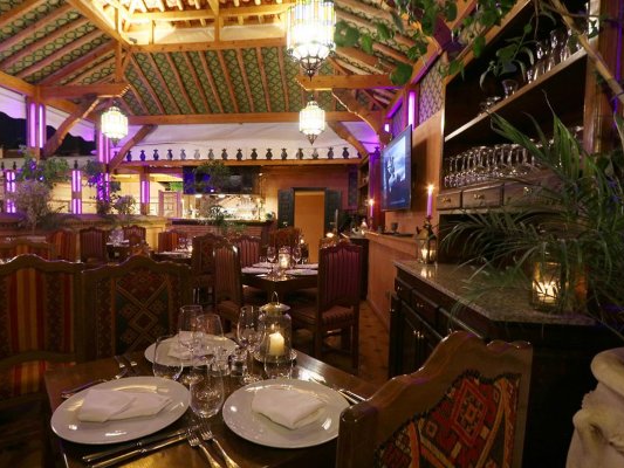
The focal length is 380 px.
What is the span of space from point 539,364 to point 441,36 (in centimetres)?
274

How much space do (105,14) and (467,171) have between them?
651 cm

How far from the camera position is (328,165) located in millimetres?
10255

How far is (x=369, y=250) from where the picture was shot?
5.72 m

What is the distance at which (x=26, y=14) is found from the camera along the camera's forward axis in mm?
5318

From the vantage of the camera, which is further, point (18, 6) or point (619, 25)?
point (18, 6)

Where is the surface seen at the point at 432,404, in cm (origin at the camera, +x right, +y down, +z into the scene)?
(18, 25, 58)

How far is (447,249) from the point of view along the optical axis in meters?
2.65

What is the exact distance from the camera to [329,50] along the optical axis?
3.59 meters

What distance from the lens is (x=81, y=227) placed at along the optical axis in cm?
588

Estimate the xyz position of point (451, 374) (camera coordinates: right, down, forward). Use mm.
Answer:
(215, 219, 603)

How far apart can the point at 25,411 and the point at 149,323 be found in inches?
46.2

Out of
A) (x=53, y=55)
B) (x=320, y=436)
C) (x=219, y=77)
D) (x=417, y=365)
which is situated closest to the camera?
(x=320, y=436)

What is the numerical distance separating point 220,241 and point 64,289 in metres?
2.16

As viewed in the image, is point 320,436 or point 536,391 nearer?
point 320,436

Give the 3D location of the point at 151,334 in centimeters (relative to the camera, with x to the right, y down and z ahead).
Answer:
(-77, 48, 176)

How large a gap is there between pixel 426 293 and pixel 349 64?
622 centimetres

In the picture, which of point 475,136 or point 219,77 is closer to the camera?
point 475,136

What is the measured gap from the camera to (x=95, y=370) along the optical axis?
1.20 meters

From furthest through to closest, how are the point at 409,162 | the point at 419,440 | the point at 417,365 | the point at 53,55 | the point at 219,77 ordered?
the point at 219,77 → the point at 53,55 → the point at 409,162 → the point at 417,365 → the point at 419,440

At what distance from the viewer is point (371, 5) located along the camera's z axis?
16.9ft

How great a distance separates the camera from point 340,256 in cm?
288

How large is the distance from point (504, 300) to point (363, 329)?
283 cm
